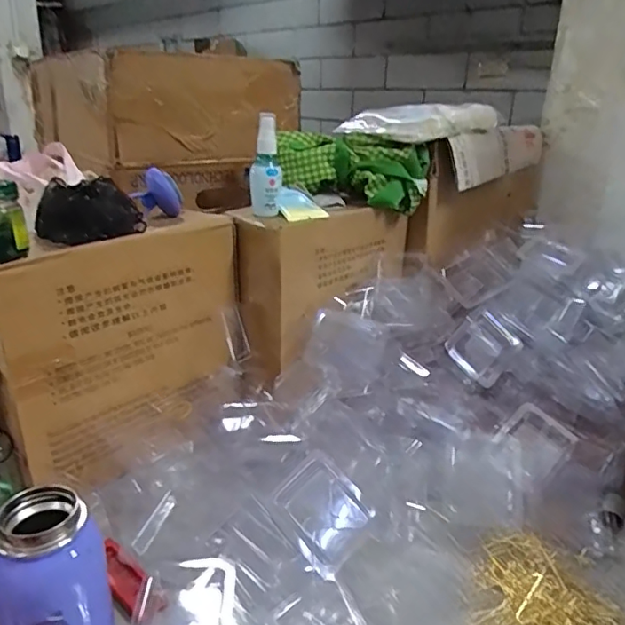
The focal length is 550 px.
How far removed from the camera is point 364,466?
0.54 metres

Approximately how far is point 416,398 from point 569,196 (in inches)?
23.19

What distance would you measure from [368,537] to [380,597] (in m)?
0.05

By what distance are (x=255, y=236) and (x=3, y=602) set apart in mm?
448

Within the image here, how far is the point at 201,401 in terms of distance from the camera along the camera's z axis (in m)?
0.68

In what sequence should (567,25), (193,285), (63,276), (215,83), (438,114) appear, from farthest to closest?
(567,25), (215,83), (438,114), (193,285), (63,276)

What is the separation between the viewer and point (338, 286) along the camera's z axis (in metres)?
0.74

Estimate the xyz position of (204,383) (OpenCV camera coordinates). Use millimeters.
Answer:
(-135, 89, 684)

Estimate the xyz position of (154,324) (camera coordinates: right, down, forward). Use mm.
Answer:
(-179, 14, 615)

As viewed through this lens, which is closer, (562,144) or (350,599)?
(350,599)

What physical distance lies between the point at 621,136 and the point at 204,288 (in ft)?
2.50

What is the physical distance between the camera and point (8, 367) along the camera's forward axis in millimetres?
509

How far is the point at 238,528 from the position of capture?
0.51 metres

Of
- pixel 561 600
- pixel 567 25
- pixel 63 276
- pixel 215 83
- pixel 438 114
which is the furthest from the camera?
pixel 567 25

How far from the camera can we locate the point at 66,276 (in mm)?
521

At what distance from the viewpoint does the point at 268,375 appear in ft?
2.25

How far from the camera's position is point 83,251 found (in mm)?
535

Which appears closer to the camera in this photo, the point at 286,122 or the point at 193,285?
the point at 193,285

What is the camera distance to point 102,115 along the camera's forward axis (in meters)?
0.84

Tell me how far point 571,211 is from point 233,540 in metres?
0.86

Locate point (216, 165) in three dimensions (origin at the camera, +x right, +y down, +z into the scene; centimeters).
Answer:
(-15.1, -23.1, 85.7)

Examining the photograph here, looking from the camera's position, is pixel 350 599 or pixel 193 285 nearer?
pixel 350 599

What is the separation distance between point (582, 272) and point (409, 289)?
257 mm
